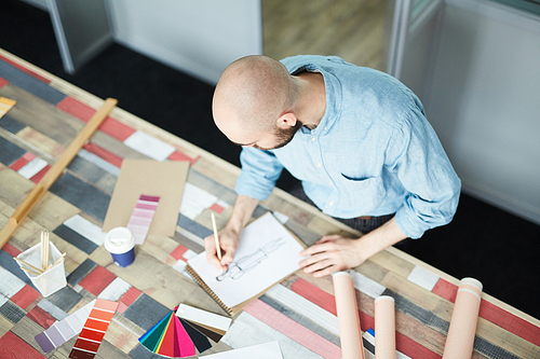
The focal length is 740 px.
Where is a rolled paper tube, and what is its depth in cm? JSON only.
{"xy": [385, 328], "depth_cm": 192.0}
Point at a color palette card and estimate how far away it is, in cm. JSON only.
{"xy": [174, 337], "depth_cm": 194.0}
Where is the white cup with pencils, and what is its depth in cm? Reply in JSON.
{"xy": [43, 265], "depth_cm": 201.0}
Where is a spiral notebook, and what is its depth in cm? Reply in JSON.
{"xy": [251, 264], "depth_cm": 209.7}
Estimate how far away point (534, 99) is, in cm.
282.8
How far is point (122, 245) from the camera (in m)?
2.025
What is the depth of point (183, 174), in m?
2.312
